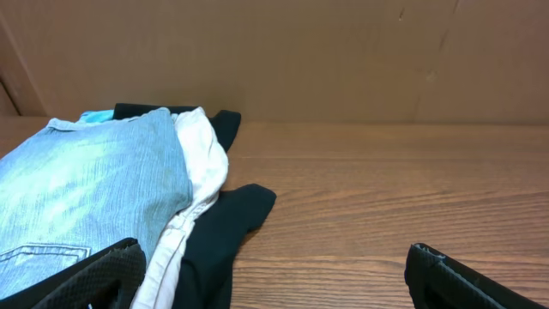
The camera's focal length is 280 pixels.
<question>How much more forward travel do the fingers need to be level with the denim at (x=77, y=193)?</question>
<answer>About 156 mm.</answer>
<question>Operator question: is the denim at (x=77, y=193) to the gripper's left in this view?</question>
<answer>Yes.</answer>
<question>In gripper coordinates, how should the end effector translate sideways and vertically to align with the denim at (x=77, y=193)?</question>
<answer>Left by 195 mm, then down by 81 mm.</answer>
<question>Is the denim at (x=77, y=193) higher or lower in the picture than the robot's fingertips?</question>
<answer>Higher.</answer>
